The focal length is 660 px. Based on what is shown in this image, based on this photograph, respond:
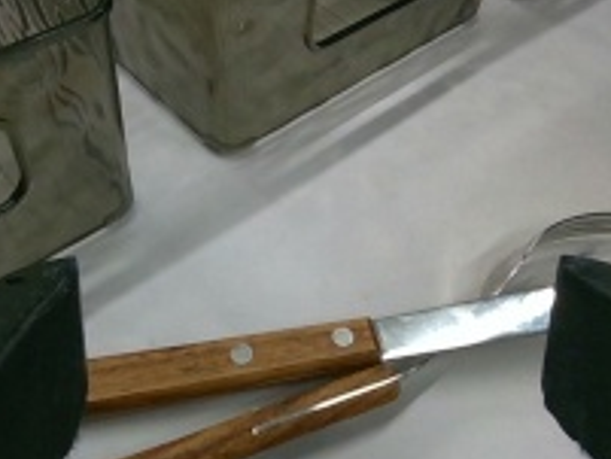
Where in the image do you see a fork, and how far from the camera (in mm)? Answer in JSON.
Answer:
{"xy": [229, 439], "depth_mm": 158}

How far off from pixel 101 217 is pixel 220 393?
0.069m

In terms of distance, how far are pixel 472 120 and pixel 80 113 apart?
153mm

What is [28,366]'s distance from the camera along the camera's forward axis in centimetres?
7.2

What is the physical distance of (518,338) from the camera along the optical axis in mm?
201

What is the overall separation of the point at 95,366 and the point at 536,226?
15.1cm

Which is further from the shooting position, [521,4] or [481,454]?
[521,4]

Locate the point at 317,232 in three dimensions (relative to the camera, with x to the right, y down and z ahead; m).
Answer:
(0.004, 0.001, 0.219)

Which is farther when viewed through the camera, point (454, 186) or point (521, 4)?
point (521, 4)

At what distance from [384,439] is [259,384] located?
0.037 meters

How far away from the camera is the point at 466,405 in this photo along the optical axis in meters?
0.185

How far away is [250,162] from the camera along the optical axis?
23.6cm

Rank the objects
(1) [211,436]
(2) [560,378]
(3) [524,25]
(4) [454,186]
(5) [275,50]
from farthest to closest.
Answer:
(3) [524,25] → (4) [454,186] → (5) [275,50] → (1) [211,436] → (2) [560,378]

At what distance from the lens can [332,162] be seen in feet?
0.786

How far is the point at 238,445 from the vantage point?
15.8 cm

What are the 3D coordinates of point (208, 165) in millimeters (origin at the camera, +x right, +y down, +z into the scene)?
(-35, -22, 233)

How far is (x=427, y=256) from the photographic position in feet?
0.713

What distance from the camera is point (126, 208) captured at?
213mm
